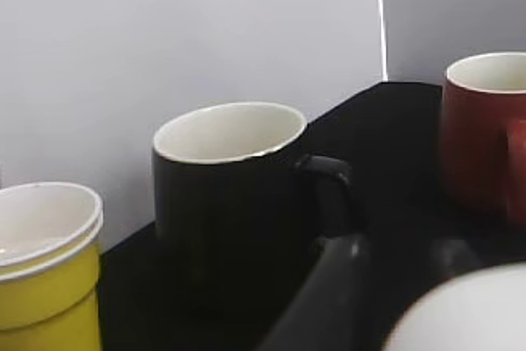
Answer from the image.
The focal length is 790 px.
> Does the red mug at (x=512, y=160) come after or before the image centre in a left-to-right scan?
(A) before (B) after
(B) after
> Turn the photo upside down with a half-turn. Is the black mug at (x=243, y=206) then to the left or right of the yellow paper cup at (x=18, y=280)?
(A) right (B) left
(B) left
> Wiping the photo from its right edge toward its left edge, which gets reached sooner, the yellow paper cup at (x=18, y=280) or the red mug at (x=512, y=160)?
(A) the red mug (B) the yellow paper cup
(A) the red mug
